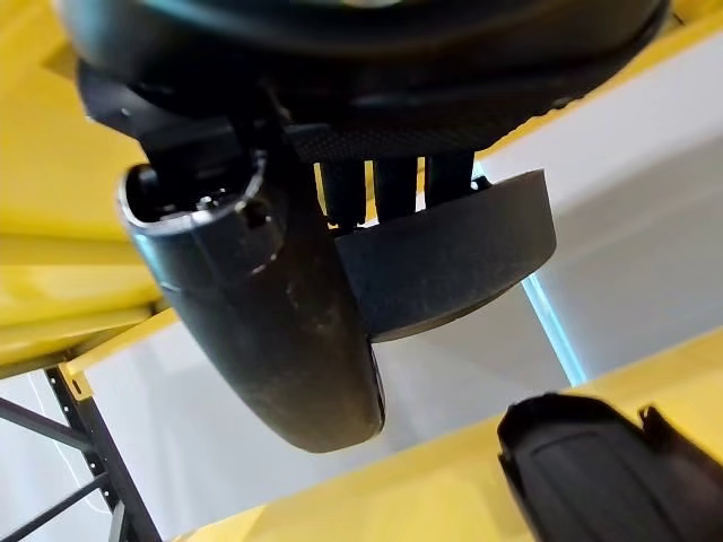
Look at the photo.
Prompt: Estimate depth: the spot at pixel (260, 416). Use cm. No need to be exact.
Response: Approx. 7 cm

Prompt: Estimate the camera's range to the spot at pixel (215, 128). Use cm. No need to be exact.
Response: Approx. 5 cm

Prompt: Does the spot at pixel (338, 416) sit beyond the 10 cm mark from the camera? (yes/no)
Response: No

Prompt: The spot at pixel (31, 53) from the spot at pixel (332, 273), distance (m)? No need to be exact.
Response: Approx. 0.16 m

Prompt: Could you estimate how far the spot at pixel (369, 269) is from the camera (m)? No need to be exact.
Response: Approx. 0.09 m

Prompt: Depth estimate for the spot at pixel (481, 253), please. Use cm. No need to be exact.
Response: Approx. 9 cm

